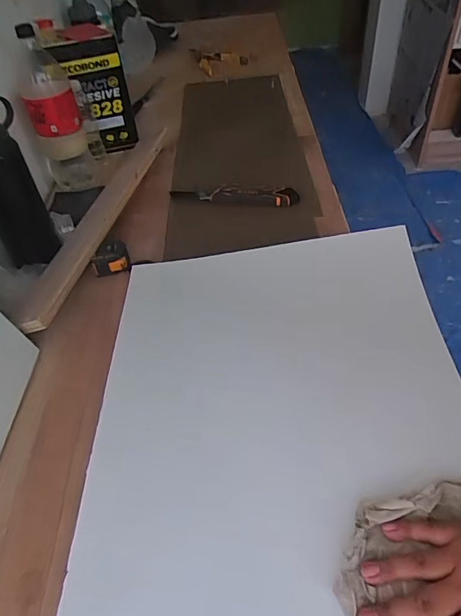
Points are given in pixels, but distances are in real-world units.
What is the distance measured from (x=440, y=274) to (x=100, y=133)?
1.182 m

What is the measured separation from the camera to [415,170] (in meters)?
2.029

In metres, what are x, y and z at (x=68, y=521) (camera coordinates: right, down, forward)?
(-0.173, 0.228, 0.471)

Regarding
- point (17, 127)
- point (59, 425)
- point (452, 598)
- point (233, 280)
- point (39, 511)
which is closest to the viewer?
point (452, 598)

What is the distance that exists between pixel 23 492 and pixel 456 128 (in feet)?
7.146

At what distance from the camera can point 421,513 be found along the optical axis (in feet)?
1.361

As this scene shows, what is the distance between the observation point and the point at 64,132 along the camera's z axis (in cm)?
86.1

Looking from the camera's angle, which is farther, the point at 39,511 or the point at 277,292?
the point at 277,292

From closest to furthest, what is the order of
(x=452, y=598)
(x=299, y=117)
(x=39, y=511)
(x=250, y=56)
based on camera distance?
(x=452, y=598) < (x=39, y=511) < (x=299, y=117) < (x=250, y=56)

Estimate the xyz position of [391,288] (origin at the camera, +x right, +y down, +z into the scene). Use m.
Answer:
(0.255, -0.030, 0.698)

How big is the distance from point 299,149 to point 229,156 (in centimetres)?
18.3

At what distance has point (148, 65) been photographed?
151.2 cm

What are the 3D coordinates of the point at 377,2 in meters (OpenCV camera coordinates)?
(0.770, -1.597, 2.299)

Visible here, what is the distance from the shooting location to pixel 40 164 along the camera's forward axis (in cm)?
91.2

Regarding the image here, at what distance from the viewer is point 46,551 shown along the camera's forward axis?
1.479ft

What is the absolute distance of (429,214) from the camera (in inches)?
69.58

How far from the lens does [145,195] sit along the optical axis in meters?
0.913

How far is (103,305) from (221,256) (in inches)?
8.12

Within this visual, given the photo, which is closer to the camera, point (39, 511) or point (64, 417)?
point (39, 511)

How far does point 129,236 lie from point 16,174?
0.210 m

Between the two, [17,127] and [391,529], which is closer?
[391,529]

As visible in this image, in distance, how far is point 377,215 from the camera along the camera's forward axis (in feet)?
6.003

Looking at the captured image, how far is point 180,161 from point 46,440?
2.784 feet
